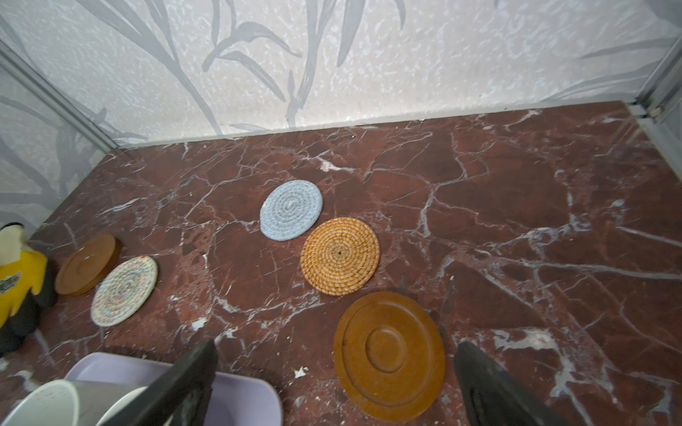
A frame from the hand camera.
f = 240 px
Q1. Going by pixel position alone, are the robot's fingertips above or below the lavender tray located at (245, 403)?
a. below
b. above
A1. b. above

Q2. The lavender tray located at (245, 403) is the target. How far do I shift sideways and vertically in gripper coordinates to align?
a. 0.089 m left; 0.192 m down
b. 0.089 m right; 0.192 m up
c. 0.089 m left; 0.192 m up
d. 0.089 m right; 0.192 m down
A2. a. 0.089 m left; 0.192 m down

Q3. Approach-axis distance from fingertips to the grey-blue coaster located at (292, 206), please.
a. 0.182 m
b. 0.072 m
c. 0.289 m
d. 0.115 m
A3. c. 0.289 m

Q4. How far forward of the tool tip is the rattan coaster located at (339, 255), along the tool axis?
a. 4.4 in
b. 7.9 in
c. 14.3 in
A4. b. 7.9 in

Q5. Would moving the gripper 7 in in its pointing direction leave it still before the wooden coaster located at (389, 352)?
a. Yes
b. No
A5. b. No

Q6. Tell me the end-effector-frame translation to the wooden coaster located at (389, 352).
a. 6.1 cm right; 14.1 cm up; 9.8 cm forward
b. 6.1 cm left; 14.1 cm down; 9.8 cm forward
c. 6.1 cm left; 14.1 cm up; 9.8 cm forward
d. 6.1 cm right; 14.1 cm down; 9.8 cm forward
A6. d. 6.1 cm right; 14.1 cm down; 9.8 cm forward

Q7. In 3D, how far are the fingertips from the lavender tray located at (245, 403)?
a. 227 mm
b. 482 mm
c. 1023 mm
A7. a. 227 mm

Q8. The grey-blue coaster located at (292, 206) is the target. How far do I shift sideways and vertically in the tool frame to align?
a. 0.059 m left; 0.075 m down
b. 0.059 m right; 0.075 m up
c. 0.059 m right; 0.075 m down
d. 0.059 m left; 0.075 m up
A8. a. 0.059 m left; 0.075 m down

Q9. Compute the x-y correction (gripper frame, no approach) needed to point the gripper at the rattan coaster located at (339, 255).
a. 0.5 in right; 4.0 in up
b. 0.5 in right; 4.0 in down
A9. b. 0.5 in right; 4.0 in down

